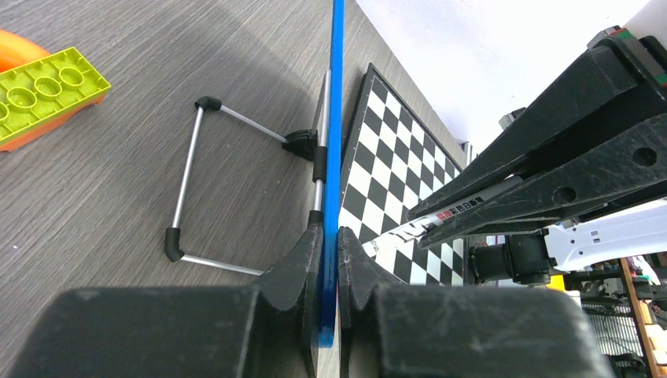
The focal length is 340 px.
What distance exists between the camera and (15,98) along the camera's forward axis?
19.8 cm

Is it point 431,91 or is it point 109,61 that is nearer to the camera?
point 109,61

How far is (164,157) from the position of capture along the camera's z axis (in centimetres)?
27.9

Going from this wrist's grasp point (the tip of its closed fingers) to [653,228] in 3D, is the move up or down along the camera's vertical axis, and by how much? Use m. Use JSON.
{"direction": "down", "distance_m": 0.028}

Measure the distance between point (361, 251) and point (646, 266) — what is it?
3.624 meters

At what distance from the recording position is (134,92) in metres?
0.276

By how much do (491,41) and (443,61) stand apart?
9.3cm

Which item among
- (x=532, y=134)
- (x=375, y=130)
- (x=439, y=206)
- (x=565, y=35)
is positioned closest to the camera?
(x=532, y=134)

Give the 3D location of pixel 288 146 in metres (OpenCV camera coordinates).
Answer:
(-0.049, -0.050, 0.375)

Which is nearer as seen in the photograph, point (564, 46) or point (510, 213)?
point (510, 213)

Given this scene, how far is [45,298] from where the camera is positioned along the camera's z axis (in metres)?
0.203

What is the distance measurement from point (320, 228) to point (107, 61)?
0.815ft

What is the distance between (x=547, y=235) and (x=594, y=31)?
0.367 metres

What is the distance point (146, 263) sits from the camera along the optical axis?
0.813ft

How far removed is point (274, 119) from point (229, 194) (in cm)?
11.2

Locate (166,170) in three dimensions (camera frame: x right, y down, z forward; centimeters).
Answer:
(-13.6, -1.7, 27.7)

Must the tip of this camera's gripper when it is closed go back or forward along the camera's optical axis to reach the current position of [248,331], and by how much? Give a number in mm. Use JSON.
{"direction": "back", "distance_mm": 118}

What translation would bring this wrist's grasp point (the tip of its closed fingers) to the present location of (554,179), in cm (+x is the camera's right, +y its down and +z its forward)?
(10.3, -2.3, 0.3)

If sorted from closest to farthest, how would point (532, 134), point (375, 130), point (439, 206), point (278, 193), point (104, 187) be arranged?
1. point (532, 134)
2. point (439, 206)
3. point (104, 187)
4. point (278, 193)
5. point (375, 130)

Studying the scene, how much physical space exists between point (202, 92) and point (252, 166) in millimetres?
84

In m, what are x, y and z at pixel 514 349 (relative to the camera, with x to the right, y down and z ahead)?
(0.016, 0.014, 0.031)

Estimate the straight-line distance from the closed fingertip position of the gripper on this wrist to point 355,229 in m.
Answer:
0.251

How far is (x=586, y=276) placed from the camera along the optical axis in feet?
10.545

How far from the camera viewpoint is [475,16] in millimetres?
606

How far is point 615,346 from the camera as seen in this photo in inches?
121.84

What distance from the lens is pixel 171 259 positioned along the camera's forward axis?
25.6 centimetres

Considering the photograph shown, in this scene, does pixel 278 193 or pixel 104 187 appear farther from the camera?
pixel 278 193
